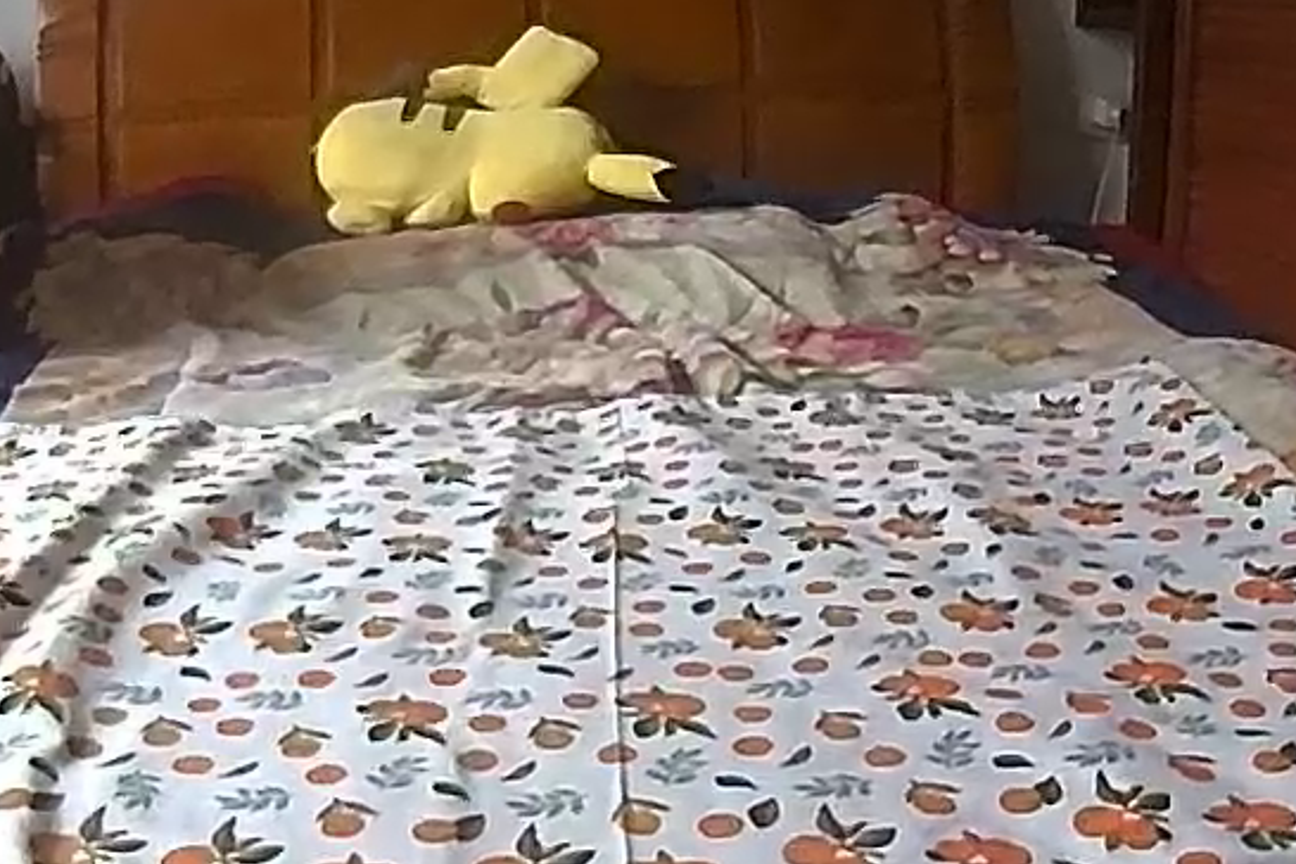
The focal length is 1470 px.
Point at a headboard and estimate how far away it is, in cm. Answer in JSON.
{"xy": [798, 43], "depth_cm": 212.5}
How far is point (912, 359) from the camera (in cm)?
147.7
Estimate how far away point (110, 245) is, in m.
1.81
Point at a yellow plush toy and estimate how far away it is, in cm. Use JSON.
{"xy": [494, 138], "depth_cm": 193.1}
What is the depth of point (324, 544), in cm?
99.7
